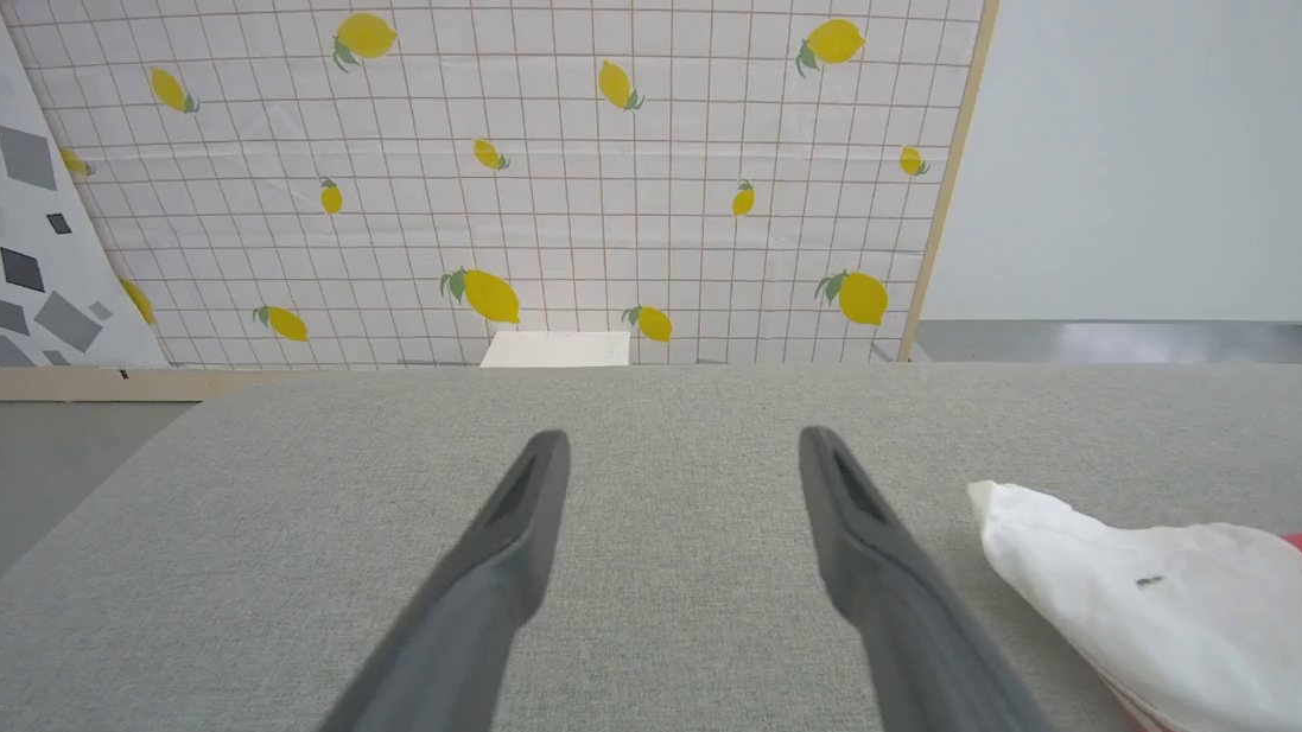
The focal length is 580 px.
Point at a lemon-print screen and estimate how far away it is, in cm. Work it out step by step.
Position in the image: (520, 179)
Edge pixels: (74, 185), (948, 185)
Apparent size = 948 - 74 = 874 px
Real size ~ 127.2 cm
Distance = focal length * real size / apparent size = 580 * 127.2 / 874 = 84.4 cm
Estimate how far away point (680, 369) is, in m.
0.43
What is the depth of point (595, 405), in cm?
38.3
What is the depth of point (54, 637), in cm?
24.1
